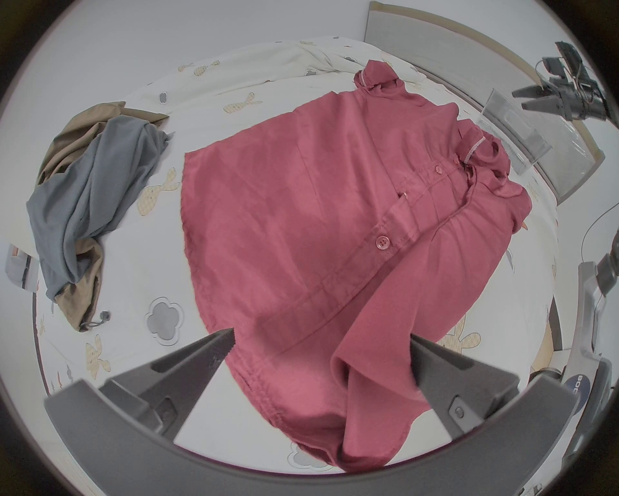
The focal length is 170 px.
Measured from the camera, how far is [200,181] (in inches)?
6.87

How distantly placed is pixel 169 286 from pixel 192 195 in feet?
0.344

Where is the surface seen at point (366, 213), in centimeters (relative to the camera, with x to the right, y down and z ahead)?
(5.3, -3.2, 14.9)

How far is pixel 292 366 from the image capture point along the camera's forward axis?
0.111m

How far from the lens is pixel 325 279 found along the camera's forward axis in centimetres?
13.2

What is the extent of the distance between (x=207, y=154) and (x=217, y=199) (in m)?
0.090

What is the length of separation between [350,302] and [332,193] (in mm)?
110

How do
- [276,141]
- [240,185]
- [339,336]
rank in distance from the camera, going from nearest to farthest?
[339,336]
[240,185]
[276,141]

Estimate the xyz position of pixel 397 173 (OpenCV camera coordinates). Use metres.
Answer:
(0.109, -0.093, 0.181)

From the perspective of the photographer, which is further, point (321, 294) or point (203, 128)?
point (203, 128)

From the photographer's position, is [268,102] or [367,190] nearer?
[367,190]

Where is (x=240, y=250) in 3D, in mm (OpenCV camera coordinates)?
(-63, 1, 147)

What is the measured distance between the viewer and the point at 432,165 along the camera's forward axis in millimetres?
186

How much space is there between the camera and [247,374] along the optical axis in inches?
4.35

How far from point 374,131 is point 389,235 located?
196mm

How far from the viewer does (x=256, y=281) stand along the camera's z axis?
13.7 cm

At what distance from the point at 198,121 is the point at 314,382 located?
463mm

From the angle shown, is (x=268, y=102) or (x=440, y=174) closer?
(x=440, y=174)

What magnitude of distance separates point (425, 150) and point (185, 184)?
34.2 cm

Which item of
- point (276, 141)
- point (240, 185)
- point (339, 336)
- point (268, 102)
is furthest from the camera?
point (268, 102)

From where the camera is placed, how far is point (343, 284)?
12.9 centimetres

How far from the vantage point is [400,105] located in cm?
26.3

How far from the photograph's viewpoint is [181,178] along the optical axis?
0.188 meters
